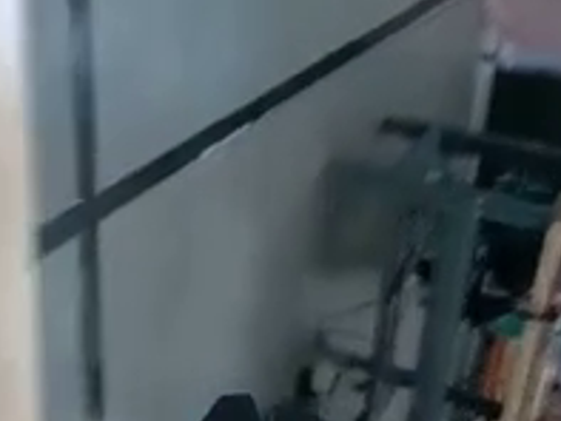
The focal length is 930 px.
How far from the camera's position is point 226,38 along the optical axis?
2398 millimetres

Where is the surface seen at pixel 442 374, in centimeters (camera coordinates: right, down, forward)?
(61.1, 62.6, 353.5)

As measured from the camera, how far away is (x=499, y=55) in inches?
177.26

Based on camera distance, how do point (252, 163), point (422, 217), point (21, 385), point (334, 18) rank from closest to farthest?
point (21, 385) → point (252, 163) → point (334, 18) → point (422, 217)

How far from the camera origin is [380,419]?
13.353 ft

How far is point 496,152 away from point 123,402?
1.85 meters

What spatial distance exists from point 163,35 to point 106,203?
1.319ft

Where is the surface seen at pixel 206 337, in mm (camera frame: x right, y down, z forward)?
(-228, 389, 2794)

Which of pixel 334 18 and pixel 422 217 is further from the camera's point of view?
pixel 422 217

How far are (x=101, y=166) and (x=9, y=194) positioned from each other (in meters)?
1.89

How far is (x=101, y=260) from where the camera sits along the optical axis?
211.4 cm

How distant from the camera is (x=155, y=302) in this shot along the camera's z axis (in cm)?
243.4

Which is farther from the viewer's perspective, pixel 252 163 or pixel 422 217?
pixel 422 217

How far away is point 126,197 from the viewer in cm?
215.2

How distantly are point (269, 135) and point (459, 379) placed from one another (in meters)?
1.46

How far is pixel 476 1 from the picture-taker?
180.64 inches

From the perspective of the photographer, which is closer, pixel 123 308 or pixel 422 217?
pixel 123 308

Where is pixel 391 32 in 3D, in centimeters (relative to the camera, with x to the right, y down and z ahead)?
(42.0, -68.1, 367.7)

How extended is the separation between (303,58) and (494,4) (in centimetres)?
190.3

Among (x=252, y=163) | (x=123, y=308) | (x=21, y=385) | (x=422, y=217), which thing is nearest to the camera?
(x=21, y=385)

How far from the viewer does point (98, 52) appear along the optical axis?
6.208ft

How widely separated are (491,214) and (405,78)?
902 mm

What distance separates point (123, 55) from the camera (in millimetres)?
1985
